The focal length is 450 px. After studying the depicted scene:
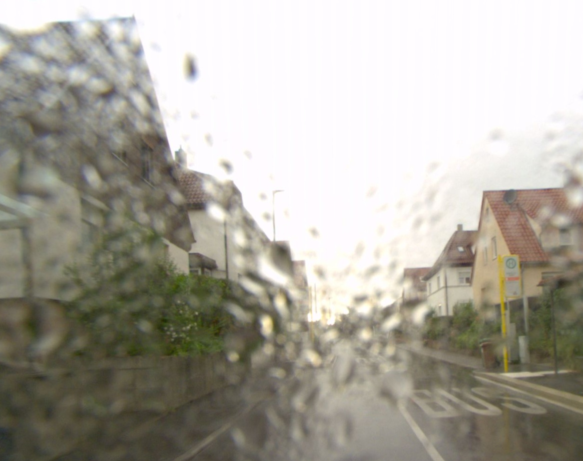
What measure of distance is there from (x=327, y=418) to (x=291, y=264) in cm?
3848

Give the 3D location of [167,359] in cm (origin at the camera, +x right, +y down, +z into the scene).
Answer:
(-239, 252, 896)

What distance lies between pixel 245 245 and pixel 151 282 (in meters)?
16.5

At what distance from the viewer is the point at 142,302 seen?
33.2 feet

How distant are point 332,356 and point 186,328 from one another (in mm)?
16986

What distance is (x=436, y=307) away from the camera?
43934 millimetres

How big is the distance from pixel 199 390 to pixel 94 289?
3002 millimetres

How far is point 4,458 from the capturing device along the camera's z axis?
4.97 metres

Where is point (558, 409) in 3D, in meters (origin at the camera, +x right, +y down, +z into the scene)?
(5.19, 3.36, 7.71)

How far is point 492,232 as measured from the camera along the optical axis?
85.6 ft

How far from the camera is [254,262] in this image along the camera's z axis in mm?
28853

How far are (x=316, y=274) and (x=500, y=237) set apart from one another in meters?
26.5

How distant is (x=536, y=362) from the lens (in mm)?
14677

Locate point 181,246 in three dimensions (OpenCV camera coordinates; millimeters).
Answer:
(-3693, 651, 16769)

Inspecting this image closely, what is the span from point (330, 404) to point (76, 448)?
18.8 ft

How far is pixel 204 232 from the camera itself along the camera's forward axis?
24800 millimetres

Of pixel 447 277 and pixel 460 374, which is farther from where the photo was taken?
pixel 447 277

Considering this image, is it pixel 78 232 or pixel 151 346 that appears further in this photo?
pixel 78 232

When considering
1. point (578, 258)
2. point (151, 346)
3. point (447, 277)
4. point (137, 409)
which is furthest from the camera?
point (447, 277)

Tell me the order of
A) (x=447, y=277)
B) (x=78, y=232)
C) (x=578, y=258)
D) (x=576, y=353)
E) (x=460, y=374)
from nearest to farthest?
(x=78, y=232) < (x=576, y=353) < (x=578, y=258) < (x=460, y=374) < (x=447, y=277)

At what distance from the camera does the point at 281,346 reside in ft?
70.7

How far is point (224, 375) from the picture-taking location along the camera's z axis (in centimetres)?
1227
